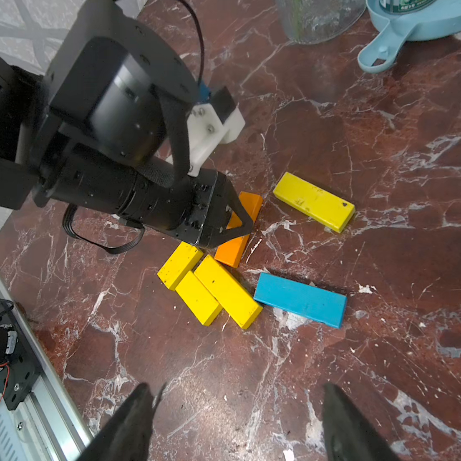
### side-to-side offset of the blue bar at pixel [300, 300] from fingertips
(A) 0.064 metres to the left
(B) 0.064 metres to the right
(B)

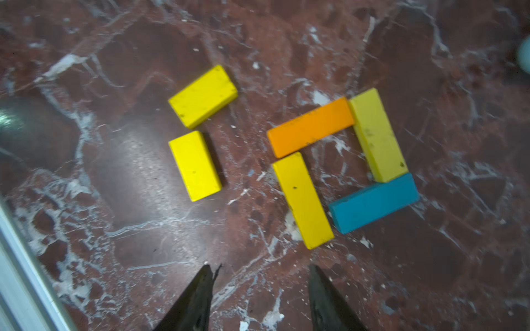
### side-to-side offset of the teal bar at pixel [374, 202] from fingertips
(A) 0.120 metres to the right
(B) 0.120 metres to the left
(A)

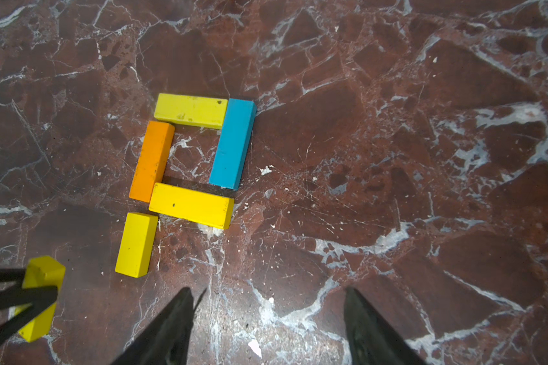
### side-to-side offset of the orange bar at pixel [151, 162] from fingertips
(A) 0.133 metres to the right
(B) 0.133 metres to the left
(B)

